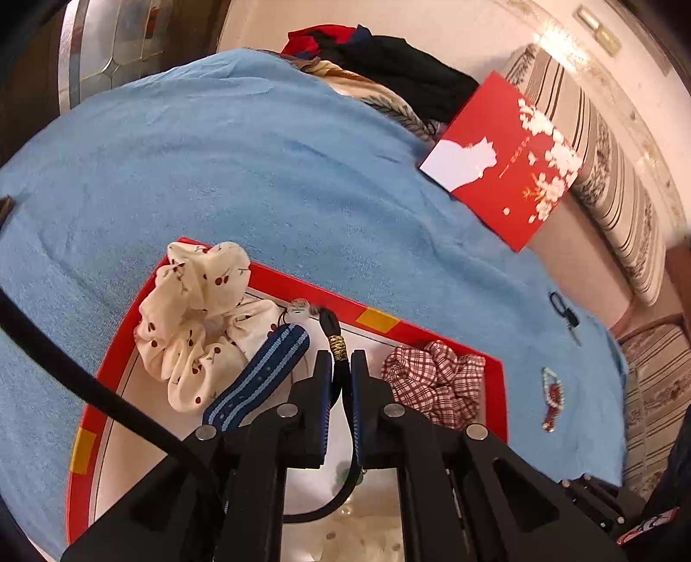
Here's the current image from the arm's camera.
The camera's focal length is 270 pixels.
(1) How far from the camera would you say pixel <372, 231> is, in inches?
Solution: 9.5 inches
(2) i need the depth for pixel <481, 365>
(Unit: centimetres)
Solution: 17.1 centimetres
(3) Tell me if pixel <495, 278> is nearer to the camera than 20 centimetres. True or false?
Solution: false
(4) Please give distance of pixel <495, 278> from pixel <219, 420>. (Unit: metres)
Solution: 0.316 metres
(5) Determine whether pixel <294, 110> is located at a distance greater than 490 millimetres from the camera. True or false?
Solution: false
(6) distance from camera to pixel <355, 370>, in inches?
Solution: 3.8 inches
